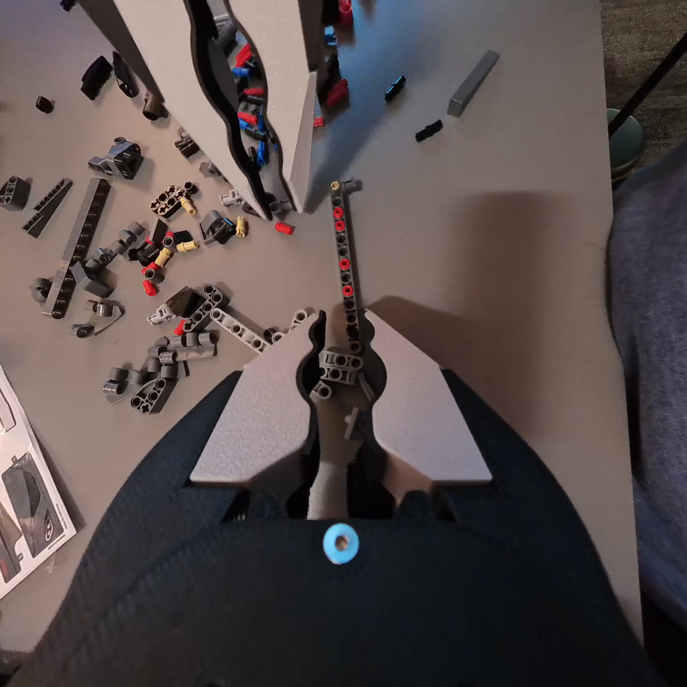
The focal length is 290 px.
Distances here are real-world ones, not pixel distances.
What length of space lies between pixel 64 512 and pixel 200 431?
173 mm

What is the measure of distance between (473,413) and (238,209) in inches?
7.33

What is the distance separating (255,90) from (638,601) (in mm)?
350

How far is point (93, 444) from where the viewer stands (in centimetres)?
17.5

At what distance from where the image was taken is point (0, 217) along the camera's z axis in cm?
21.8

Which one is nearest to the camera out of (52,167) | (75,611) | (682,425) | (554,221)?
(75,611)

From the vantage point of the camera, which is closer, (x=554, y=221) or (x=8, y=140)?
(x=554, y=221)

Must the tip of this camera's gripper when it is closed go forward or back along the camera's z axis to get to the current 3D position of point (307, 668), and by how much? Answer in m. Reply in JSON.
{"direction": "back", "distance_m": 0.114}

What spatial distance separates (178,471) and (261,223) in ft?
0.528

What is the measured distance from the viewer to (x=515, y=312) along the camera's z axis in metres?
0.153

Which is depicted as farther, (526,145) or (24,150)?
(24,150)

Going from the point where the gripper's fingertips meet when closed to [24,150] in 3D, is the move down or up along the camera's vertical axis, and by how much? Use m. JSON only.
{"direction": "up", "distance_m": 0.136}

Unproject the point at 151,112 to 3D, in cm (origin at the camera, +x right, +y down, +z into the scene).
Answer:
(-13.6, -16.4, 20.4)

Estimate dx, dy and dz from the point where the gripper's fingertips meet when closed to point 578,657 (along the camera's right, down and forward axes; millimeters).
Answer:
(31, 57, -114)

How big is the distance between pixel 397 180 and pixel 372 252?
0.160 feet

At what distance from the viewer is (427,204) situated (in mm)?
171

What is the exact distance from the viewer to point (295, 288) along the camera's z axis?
174 mm

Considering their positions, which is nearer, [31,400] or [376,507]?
[376,507]

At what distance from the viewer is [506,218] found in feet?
0.533

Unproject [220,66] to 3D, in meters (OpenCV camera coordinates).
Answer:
(-0.061, -0.137, 0.142)

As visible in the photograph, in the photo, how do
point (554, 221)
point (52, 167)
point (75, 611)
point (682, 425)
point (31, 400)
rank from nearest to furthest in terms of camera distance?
point (75, 611) < point (682, 425) < point (554, 221) < point (31, 400) < point (52, 167)

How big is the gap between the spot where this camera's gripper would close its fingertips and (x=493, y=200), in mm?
110

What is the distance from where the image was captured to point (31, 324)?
0.197m

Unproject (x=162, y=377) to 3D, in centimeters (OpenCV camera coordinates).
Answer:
(-10.6, 2.0, 16.8)

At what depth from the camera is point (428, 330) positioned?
15.8 centimetres

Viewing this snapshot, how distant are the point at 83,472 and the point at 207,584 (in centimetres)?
19.0

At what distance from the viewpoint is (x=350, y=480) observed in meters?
0.150
